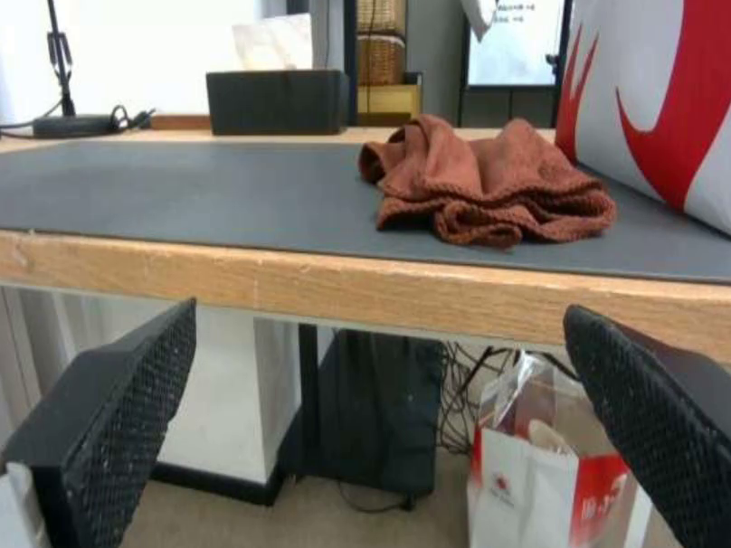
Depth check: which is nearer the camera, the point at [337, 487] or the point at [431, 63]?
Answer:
point at [337, 487]
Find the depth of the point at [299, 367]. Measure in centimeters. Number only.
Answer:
130.8
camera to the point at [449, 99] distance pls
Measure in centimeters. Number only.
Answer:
271.2
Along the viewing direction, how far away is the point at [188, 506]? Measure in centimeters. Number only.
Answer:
115.4
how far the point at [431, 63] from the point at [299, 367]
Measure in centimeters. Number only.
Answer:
187.7
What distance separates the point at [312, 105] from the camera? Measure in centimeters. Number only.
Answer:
74.1
